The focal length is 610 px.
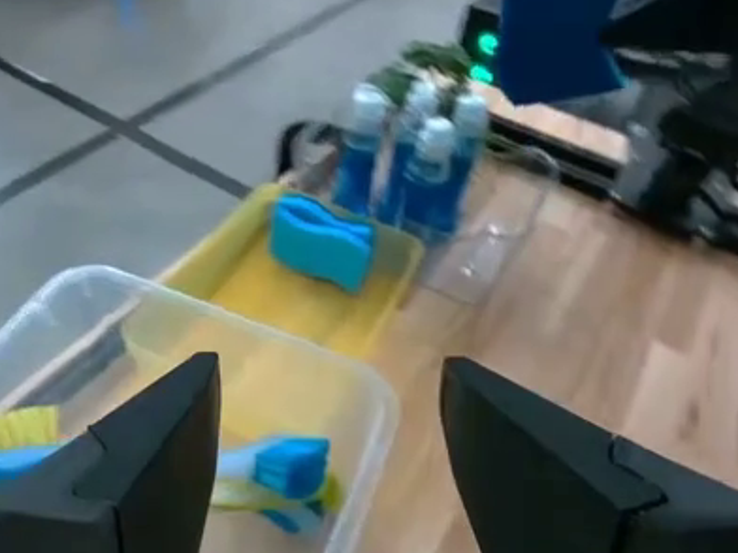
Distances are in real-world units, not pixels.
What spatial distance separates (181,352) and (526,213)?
19.26 inches

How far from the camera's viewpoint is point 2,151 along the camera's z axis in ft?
6.63

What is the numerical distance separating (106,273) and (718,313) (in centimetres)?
63.5

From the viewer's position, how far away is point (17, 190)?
189.1 centimetres

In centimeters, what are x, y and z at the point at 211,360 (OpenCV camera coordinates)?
(-2.6, 1.4, 10.0)

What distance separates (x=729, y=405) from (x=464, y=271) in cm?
27.7

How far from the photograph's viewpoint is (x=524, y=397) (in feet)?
0.30

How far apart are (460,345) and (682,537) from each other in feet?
1.88

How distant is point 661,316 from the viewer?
2.280ft

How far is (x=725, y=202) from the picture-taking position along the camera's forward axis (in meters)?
0.80

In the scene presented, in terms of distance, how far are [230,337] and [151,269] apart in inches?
56.35

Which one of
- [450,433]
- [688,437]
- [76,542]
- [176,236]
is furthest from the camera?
[176,236]

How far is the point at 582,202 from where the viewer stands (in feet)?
2.71

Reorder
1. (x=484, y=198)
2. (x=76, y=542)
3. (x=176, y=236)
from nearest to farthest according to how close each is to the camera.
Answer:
(x=76, y=542) → (x=484, y=198) → (x=176, y=236)

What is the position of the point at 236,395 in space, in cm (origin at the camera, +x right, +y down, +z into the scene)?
(-10.7, 9.5, 47.6)

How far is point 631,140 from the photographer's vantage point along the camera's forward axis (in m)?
0.85

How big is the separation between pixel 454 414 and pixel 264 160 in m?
2.19

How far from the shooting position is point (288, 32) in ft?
9.80

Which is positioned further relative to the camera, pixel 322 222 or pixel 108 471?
pixel 322 222

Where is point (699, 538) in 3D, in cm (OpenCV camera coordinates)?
(2.7, 2.2, 5.4)

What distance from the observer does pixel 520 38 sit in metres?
0.37

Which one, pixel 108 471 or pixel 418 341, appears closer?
pixel 108 471

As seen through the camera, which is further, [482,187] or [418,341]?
[482,187]
